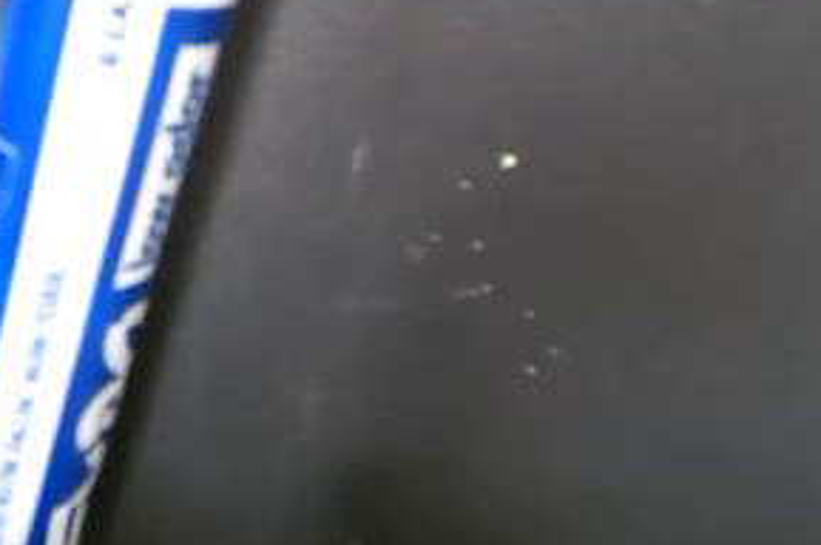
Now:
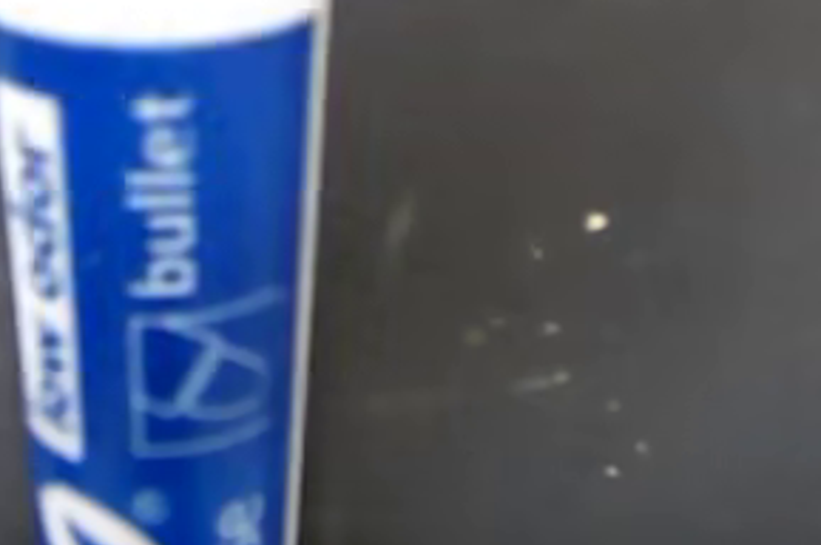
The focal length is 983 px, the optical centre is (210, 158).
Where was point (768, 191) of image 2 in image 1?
[647, 143]
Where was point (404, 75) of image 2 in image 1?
[363, 42]
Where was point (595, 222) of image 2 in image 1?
[507, 162]
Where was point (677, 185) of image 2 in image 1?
[575, 136]
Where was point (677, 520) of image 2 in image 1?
[594, 420]
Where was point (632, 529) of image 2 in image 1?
[557, 425]
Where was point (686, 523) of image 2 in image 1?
[602, 424]
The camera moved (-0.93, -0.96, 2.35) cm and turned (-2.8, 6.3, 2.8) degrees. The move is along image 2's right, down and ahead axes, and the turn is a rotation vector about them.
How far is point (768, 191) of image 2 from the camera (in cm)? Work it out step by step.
In image 1: (647, 143)
Lens distortion: small
Corrected for the turn = (647, 143) rotated by (2.8, -6.3, -2.8) degrees = (522, 78)
Parallax in x = 522 - 768 = -246 px
Pixels from centre = 522 - 210 = 312 px
Depth = (focal length × move right - pixels from centre × move ahead) / parallax = (983 × (-0.93) - 312 × 2.35) / (-246) = (-914.19 - 733.2) / (-246) = -1647.39 / (-246) = 6.7 cm
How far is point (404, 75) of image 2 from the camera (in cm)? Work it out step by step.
In image 1: (363, 42)
Lens distortion: small
Corrected for the turn = (363, 42) rotated by (2.8, -6.3, -2.8) degrees = (247, -10)
Parallax in x = 247 - 404 = -157 px
Pixels from centre = 247 - 210 = 37 px
Depth = (focal length × move right - pixels from centre × move ahead) / parallax = (983 × (-0.93) - 37 × 2.35) / (-157) = (-914.19 - 86.95) / (-157) = -1001.14 / (-157) = 6.4 cm
